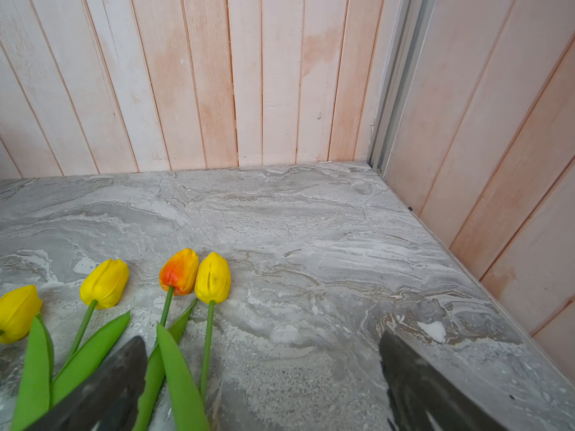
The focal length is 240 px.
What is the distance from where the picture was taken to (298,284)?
25.7 centimetres

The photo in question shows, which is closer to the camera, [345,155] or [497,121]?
[497,121]

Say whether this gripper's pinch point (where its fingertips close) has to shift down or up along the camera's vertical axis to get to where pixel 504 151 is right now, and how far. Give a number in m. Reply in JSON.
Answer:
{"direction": "up", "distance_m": 0.117}

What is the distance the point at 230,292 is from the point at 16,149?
511 mm

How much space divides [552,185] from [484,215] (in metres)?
0.069

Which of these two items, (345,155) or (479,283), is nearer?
(479,283)

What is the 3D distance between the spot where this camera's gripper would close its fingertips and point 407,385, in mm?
48

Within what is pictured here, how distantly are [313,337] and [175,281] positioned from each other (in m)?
0.134

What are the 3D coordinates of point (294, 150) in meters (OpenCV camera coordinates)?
(0.011, -0.119, 0.473)

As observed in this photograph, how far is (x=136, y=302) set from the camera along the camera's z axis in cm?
22.9

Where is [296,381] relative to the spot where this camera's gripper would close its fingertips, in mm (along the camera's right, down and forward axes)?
(14, 69, 91)

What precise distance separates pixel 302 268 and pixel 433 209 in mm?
242

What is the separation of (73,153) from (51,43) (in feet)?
0.553

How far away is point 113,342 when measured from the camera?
0.636 ft

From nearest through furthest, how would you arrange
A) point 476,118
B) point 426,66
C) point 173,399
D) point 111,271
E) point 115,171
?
point 173,399 < point 111,271 < point 476,118 < point 426,66 < point 115,171

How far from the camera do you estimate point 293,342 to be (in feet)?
0.686

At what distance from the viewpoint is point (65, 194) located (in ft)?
1.210

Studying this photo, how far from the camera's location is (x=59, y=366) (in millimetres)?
182

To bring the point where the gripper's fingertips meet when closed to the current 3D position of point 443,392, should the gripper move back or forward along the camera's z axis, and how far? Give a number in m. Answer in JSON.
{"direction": "back", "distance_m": 0.027}

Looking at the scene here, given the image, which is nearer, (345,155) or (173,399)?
(173,399)

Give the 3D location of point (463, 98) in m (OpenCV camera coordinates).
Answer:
(0.222, -0.140, 0.327)

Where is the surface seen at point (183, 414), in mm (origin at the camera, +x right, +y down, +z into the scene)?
(-64, 113, 143)

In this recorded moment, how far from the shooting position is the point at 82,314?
0.714ft

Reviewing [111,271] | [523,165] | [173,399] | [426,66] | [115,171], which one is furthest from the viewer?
[115,171]

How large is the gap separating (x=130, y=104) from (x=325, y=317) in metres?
0.437

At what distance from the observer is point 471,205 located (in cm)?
33.3

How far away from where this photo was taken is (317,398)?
0.179 meters
